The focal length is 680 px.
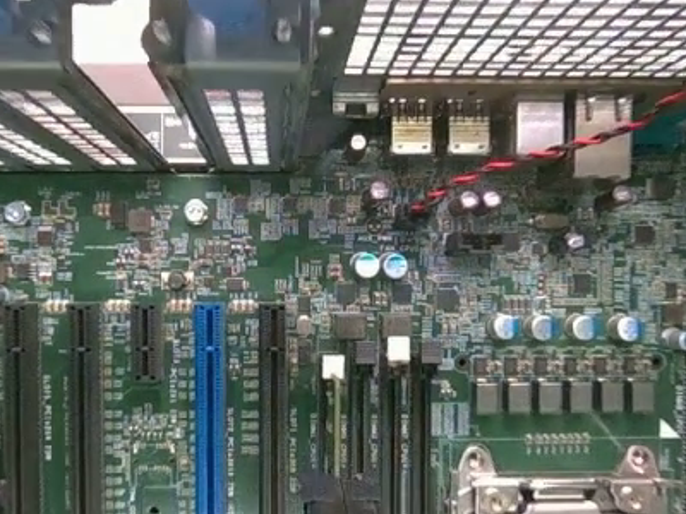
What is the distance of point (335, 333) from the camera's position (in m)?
0.219

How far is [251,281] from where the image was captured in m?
0.222

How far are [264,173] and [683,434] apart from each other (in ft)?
0.546

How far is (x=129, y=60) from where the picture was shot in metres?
0.117

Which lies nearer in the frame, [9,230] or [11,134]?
[11,134]

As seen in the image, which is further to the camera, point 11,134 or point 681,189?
point 681,189

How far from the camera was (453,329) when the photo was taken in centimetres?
22.7

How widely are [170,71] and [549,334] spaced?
0.153 m

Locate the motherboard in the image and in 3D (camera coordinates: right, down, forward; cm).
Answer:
(264, 230), at (-2.6, -0.9, 22.3)

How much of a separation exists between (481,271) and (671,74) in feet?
0.259

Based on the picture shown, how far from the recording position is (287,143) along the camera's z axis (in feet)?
0.600

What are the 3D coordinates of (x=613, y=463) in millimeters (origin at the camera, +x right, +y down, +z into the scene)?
(91, 70, 230)

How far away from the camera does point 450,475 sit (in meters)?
0.223

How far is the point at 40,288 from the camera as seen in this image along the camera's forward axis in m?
0.215

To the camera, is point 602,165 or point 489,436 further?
point 489,436

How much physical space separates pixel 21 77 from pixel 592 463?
207mm

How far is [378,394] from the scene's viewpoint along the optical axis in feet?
0.729

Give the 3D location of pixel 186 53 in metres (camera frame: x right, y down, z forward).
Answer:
(-0.027, -0.035, 0.115)
